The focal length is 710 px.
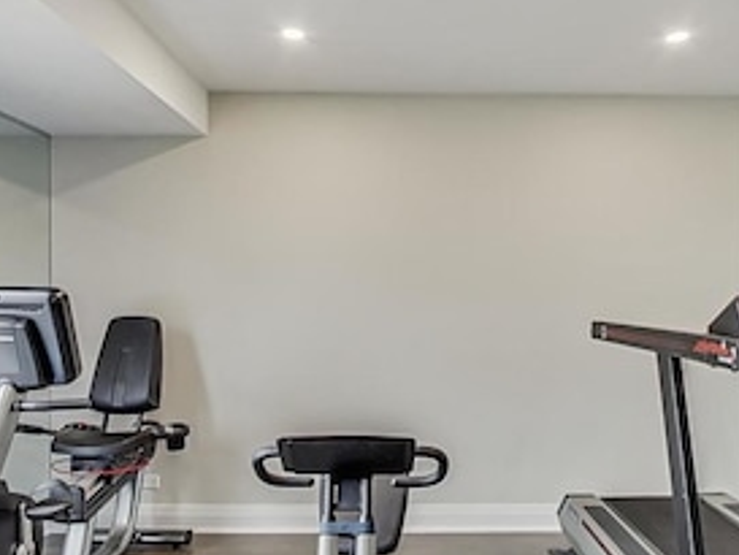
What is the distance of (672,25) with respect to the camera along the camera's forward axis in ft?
10.4

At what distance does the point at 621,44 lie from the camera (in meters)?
3.40

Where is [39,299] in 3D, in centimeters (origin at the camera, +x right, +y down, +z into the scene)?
(-116, 8, 254)

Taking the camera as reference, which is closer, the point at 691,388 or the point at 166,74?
the point at 166,74

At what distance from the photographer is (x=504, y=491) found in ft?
13.8

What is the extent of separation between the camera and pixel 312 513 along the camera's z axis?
13.8ft

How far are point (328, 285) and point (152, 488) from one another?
5.25ft

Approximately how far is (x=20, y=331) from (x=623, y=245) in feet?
10.7

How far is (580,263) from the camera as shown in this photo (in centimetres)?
423

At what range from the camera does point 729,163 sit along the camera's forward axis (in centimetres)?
425

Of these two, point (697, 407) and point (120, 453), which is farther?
point (697, 407)

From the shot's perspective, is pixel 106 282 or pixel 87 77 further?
pixel 106 282

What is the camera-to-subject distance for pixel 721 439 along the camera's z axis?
4232 mm

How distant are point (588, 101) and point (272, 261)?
2.13 m

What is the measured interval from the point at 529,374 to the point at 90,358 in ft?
8.60

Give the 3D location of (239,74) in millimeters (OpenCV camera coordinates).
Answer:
(-698, -1094, 3914)

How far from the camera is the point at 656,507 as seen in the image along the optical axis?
3681 mm

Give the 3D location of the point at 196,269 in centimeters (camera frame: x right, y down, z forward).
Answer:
(-103, -4, 428)

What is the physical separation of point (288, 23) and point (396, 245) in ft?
4.99

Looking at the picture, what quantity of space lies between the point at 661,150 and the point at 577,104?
1.88 ft

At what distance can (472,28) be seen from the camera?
10.5 ft
